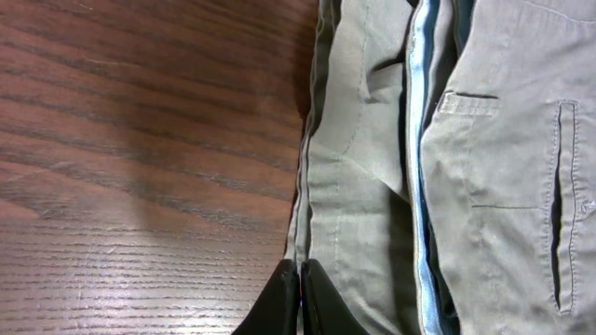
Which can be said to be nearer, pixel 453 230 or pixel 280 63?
pixel 280 63

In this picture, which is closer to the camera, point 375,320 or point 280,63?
point 280,63

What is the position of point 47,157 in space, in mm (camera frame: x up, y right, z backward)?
(4, -105, -124)

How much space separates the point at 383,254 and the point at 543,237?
6.38 inches

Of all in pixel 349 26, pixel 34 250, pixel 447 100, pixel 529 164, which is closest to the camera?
pixel 34 250

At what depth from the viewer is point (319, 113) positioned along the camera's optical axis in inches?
6.38

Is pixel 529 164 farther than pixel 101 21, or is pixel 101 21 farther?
pixel 529 164

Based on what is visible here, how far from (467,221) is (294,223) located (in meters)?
0.12

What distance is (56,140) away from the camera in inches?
4.91

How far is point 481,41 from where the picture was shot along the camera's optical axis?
19.2cm

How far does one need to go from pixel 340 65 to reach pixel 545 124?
183 millimetres

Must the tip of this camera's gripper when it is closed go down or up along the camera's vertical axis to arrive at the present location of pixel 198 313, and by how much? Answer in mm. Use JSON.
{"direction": "down", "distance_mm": 39}

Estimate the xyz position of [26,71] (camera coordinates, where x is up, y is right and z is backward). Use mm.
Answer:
(39, -110, -120)

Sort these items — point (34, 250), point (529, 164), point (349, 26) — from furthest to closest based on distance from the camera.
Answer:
1. point (529, 164)
2. point (349, 26)
3. point (34, 250)

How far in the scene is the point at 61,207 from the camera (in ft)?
0.42

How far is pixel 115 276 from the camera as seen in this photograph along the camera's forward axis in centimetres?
13.7

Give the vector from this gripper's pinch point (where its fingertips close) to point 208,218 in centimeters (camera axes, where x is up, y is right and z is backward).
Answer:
(0.9, -4.5, -5.4)

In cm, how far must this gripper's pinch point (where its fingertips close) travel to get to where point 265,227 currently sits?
6.8

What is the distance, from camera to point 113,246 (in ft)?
0.44

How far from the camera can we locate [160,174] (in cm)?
14.0

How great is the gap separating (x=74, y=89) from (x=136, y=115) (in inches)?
0.98

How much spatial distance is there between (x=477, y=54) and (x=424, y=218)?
11.0cm

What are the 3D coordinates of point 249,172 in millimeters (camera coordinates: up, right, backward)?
(-2, -27, -155)

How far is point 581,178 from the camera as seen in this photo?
256 mm

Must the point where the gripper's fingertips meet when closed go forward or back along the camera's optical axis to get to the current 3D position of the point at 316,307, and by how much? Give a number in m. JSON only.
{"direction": "back", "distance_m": 0.032}

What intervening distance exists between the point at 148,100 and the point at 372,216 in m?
0.13

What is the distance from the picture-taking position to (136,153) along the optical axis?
0.14 meters
